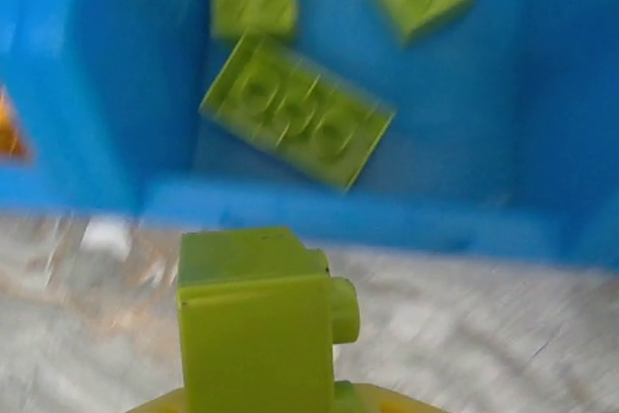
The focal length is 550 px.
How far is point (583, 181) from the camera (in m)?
0.152
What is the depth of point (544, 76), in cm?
18.6
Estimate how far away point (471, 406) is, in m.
0.209
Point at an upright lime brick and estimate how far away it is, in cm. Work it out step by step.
Position in the image: (253, 350)
Opposite edges: (185, 389), (334, 387)
Size in pixels = √((334 − 185)² + (389 − 387)²) = 149 px
Actual size ≈ 1.9 cm
Distance = focal length × actual size ÷ size in pixels = 550 × 1.9 ÷ 149 = 7.0 cm
